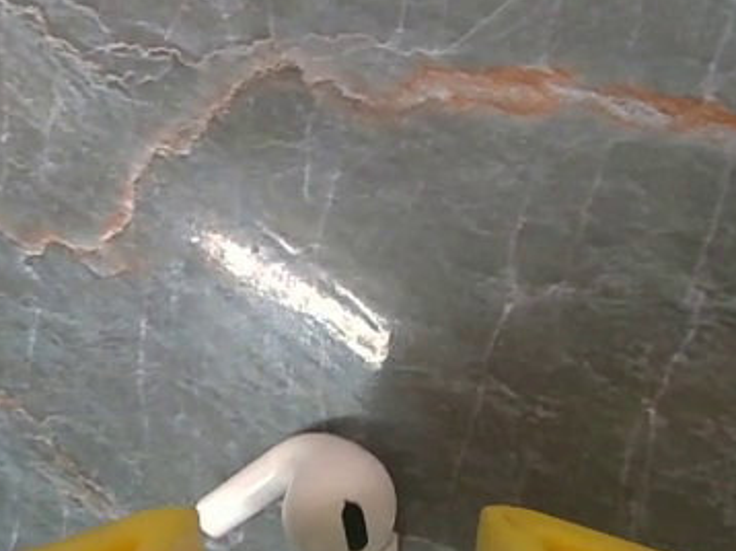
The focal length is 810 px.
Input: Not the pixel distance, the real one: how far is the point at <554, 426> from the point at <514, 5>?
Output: The distance is about 5.2 centimetres.
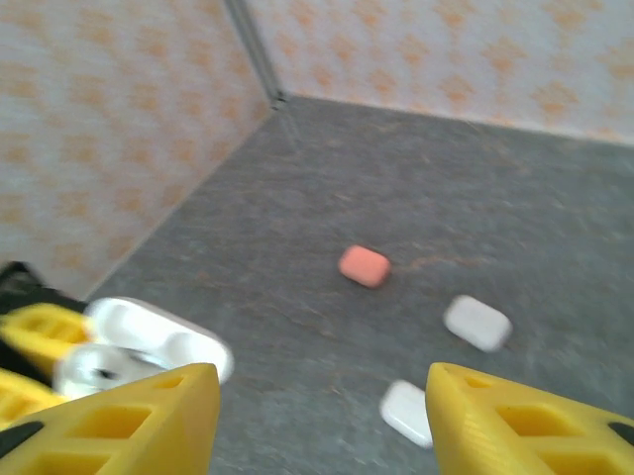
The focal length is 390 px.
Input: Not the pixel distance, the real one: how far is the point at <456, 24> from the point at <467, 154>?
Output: The distance is about 18.5 centimetres.
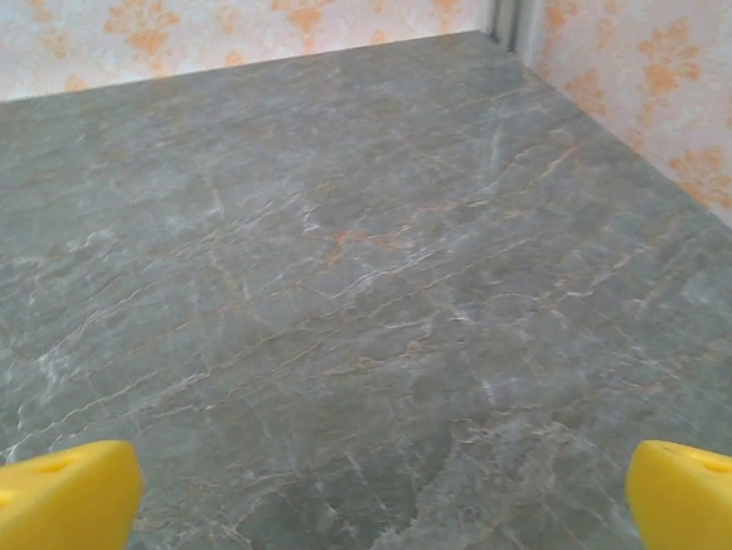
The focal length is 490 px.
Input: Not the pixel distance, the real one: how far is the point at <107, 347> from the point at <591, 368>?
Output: The distance is about 21.6 centimetres.
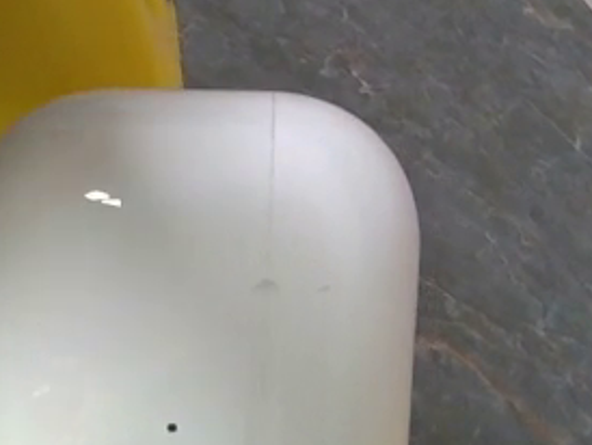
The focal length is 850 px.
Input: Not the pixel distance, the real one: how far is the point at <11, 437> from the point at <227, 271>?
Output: The distance is about 2.4 centimetres.
